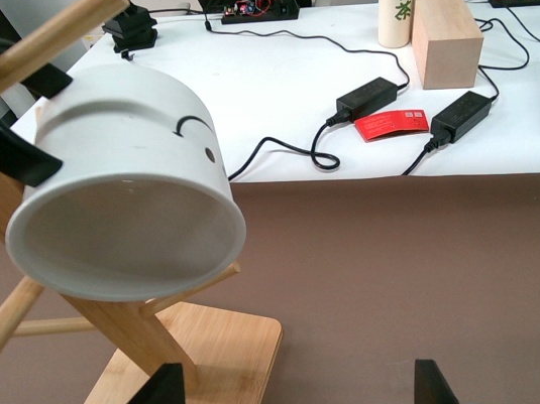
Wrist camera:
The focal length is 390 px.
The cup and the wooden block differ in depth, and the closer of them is the cup.
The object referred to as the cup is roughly 12 centimetres long.
